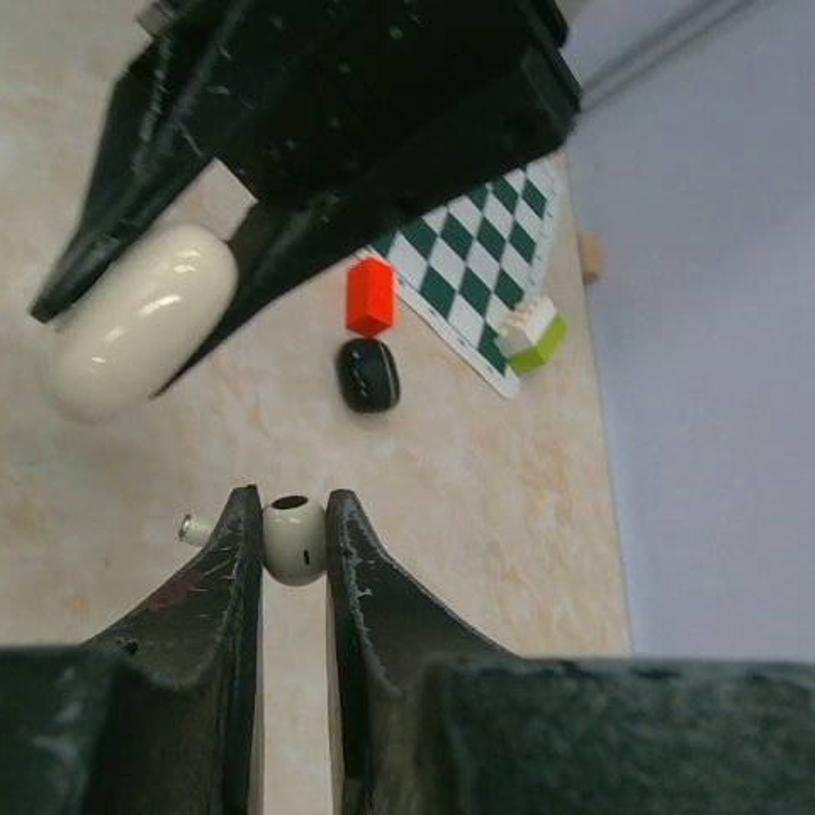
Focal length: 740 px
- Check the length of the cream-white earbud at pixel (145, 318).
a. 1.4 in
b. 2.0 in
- b
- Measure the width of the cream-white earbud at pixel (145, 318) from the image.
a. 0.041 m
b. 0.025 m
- b
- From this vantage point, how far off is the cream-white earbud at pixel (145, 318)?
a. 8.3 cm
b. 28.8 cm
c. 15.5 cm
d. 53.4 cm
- c
